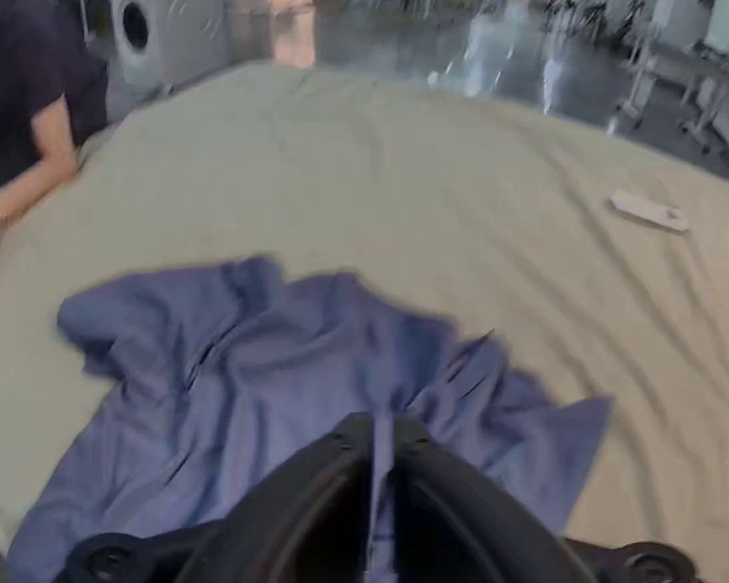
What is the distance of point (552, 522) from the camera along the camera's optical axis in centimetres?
23.3

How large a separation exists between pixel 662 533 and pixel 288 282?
42.9 centimetres

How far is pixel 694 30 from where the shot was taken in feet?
9.63

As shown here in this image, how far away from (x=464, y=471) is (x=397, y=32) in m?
4.82

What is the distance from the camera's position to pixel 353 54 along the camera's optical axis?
9.777 feet

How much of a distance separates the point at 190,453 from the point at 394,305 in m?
0.23

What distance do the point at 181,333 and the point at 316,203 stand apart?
246 millimetres

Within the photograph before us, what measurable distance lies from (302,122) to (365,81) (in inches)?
11.78

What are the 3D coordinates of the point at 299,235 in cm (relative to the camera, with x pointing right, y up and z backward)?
(-7.7, 6.5, -44.0)

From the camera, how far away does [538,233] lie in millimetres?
462

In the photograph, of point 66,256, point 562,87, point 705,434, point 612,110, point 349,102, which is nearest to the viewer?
point 705,434

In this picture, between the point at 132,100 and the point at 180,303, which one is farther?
the point at 132,100

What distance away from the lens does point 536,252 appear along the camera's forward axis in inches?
17.12

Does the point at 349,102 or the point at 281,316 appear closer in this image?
the point at 281,316

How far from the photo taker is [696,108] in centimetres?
294.0

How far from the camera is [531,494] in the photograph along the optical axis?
0.25 m

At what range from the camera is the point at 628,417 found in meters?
0.29

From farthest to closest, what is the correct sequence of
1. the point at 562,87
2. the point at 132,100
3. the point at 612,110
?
the point at 562,87 > the point at 612,110 > the point at 132,100

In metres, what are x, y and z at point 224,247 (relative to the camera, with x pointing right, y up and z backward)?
(-0.164, 0.048, -0.420)

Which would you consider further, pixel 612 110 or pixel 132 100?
pixel 612 110

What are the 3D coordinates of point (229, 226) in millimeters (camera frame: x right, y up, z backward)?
(-168, 77, -446)

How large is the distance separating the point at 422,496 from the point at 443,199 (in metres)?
0.47

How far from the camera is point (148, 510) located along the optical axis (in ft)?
0.72
